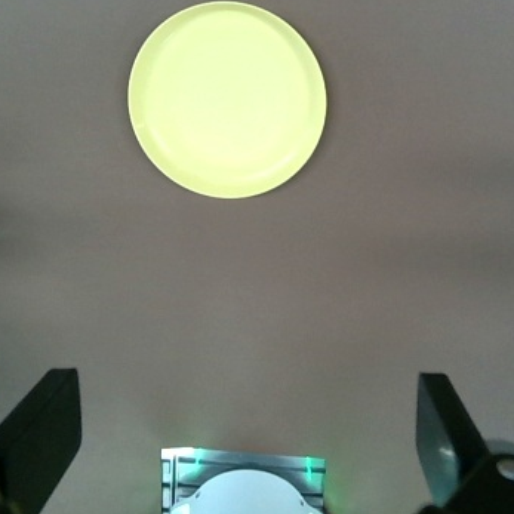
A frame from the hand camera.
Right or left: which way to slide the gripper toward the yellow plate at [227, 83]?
left
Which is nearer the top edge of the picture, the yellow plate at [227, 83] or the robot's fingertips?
the yellow plate at [227, 83]
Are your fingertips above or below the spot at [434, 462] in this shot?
above
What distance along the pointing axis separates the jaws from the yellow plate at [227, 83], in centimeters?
39.5 centimeters
